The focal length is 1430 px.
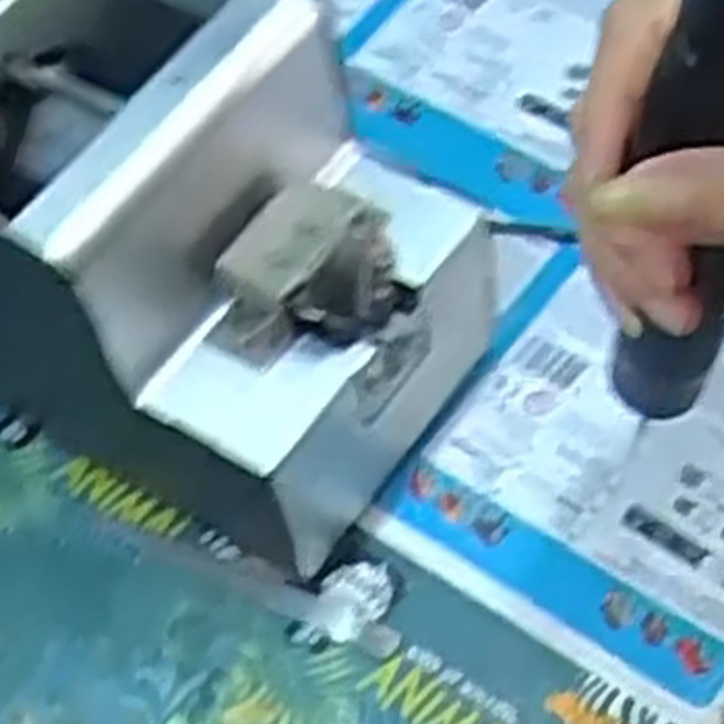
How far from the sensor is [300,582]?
1.652ft

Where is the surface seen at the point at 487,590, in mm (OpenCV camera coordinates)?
(44, 80, 494)

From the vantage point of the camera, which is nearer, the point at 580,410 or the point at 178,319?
the point at 178,319

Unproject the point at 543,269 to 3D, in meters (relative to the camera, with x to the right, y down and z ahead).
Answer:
(0.071, -0.035, 0.562)

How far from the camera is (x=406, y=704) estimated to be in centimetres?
47.4

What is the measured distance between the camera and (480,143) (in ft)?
1.983

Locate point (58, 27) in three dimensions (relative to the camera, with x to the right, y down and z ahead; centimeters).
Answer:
(-9.8, -10.7, 49.0)

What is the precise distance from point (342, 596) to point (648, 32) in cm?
22.4

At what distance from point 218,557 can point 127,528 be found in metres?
0.038

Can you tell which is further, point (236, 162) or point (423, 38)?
point (423, 38)

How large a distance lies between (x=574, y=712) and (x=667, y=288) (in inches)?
6.24

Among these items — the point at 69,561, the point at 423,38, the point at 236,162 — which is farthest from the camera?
the point at 423,38

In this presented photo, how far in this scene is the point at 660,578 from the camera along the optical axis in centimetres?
48.8

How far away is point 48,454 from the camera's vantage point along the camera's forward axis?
1.797 ft

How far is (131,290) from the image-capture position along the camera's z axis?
0.462m

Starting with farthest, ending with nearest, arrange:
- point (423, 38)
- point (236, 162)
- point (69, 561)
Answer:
point (423, 38)
point (69, 561)
point (236, 162)

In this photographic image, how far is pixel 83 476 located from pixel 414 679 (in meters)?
0.148

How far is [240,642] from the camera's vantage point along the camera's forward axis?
493 mm

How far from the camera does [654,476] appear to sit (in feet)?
1.663

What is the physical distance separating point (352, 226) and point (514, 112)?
0.576 ft

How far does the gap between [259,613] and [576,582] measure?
11.1cm

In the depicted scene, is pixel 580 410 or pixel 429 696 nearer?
pixel 429 696

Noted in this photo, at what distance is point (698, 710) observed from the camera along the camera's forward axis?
45.7 centimetres
